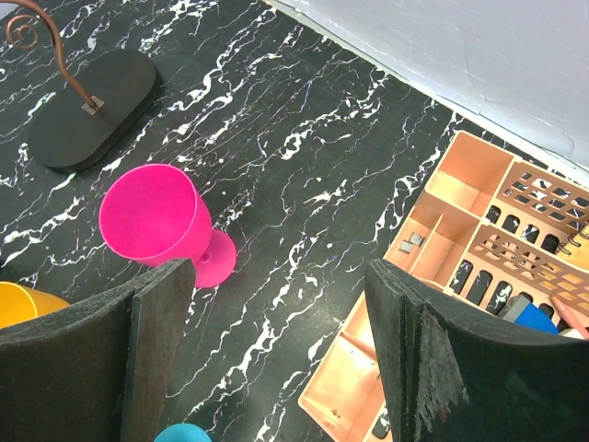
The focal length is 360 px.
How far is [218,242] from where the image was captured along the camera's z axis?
0.450 m

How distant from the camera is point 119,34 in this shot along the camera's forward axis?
0.587 m

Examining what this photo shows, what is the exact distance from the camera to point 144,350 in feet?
0.332

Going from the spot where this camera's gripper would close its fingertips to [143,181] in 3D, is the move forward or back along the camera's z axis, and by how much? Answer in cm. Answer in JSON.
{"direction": "forward", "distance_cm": 16.8}

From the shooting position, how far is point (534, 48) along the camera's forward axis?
39.6cm

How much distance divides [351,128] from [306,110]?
0.069 meters

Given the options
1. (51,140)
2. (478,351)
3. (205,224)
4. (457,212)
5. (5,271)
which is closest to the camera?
(478,351)

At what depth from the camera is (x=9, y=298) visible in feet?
1.001

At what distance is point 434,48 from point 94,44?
527 millimetres

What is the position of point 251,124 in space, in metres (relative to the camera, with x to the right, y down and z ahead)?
(-0.061, -0.140, 0.510)

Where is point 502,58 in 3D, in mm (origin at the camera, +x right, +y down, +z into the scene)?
(247, -198, 428)

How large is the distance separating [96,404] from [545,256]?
38.1 centimetres

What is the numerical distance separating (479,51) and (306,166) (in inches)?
9.96

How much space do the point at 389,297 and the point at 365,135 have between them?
40.7 centimetres

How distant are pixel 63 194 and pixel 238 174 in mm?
246

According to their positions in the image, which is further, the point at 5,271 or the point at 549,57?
the point at 5,271

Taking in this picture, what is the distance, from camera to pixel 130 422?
0.305 ft

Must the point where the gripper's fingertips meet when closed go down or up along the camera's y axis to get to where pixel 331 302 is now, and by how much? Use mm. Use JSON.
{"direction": "down", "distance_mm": 74}

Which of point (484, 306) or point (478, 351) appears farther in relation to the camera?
point (484, 306)

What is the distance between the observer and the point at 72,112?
0.519 m

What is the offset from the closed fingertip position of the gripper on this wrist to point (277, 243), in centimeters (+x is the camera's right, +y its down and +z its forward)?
(-1.4, 0.7, 30.1)

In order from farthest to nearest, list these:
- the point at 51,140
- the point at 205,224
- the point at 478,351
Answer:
the point at 51,140 > the point at 205,224 > the point at 478,351

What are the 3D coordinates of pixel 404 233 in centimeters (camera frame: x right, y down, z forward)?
(12.9, 1.1, 42.7)

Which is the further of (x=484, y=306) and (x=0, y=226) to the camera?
(x=0, y=226)

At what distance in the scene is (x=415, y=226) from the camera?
42.8 cm

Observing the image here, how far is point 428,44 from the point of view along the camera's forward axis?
0.475 meters

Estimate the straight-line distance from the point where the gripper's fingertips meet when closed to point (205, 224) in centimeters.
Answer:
18.5
